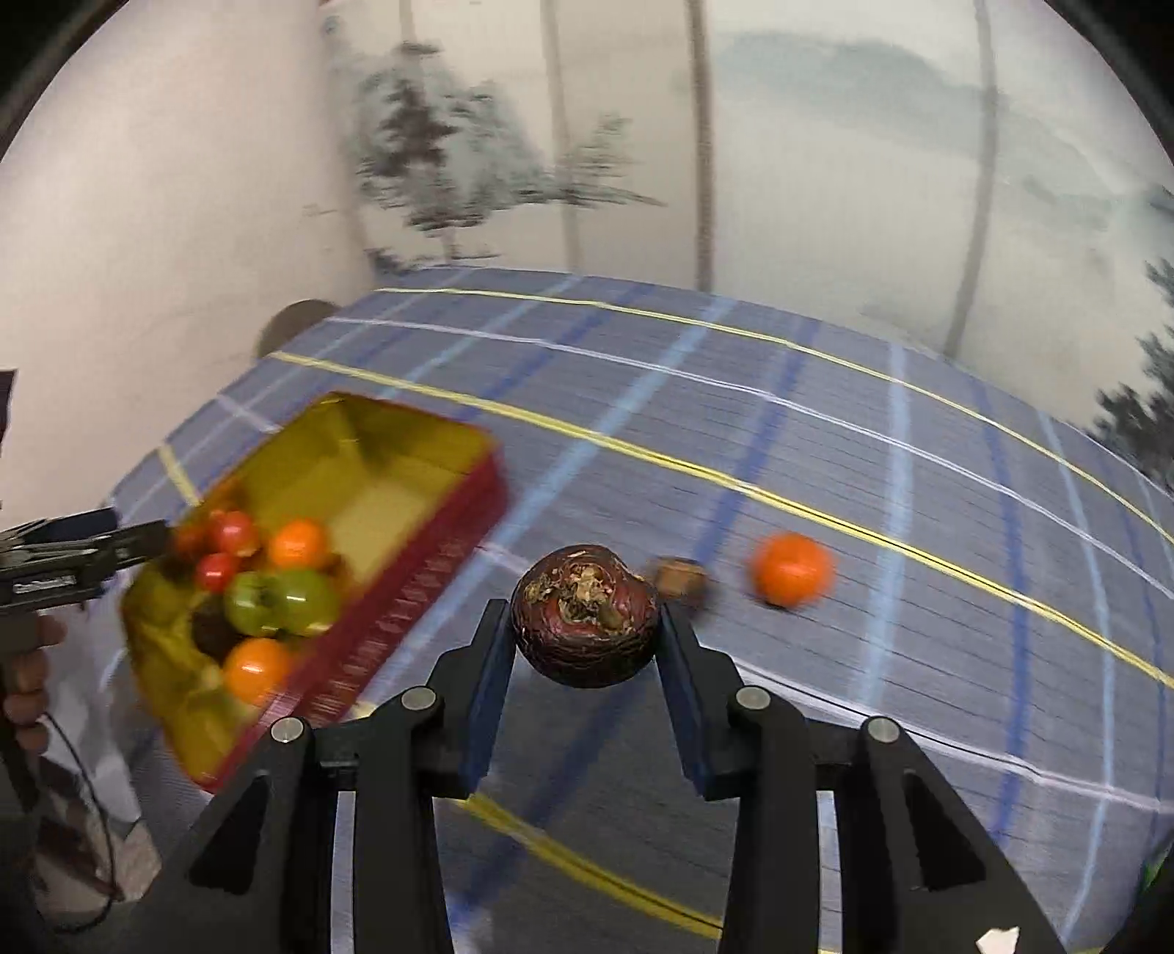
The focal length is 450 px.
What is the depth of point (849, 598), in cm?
20.1
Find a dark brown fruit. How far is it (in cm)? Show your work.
Position in the image: (585, 614)
Endpoints: (529, 570), (640, 668)
Span in the image = √((640 − 529)² + (668 − 570)²) = 148 px
Real span ≈ 3.6 cm
Depth = focal length × real span / span in the image = 450 × 3.6 / 148 = 10.9 cm
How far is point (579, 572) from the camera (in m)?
0.107
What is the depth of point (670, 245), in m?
0.808
